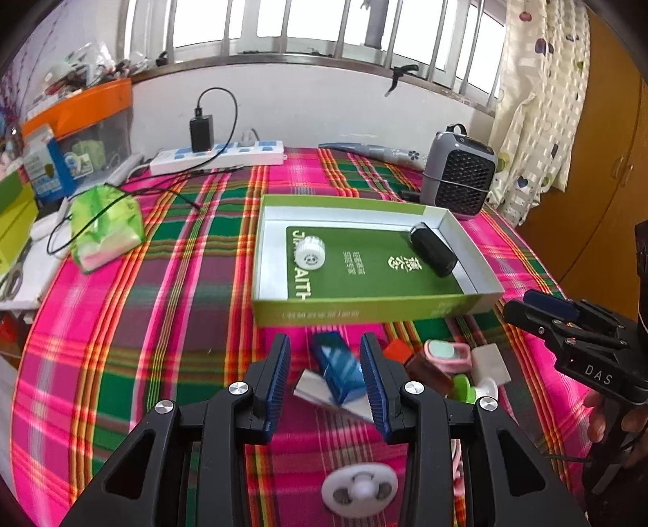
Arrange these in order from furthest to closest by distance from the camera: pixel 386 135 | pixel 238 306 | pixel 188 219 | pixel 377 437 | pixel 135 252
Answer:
pixel 386 135 > pixel 188 219 > pixel 135 252 > pixel 238 306 > pixel 377 437

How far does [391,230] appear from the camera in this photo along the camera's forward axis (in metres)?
0.307

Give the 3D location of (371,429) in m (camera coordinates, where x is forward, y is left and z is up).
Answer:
(0.142, -0.033, -0.112)

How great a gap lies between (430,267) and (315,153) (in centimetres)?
35.0

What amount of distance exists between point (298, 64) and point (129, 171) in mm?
463

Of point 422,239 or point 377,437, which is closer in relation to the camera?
point 377,437

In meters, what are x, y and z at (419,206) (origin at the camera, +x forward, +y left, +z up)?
(0.300, -0.122, 0.074)

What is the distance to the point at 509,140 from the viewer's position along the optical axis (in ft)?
1.641

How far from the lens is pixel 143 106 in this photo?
418 millimetres

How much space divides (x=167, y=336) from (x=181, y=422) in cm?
13.7

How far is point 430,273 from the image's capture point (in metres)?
0.262

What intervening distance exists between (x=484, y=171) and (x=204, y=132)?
1.509 feet

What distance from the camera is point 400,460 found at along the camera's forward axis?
125mm

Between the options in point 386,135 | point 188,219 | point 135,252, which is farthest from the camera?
point 386,135

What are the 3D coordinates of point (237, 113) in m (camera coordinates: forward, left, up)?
(0.506, 0.207, 0.365)

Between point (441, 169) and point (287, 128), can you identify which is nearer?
point (441, 169)

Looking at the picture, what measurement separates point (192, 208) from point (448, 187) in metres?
0.356

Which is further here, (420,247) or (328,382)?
(420,247)

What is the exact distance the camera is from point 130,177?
1.210 feet

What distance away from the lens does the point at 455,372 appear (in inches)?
6.45

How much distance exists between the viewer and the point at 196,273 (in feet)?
0.723

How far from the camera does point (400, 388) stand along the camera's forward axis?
76 millimetres

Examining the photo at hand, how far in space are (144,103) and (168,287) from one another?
0.564 metres
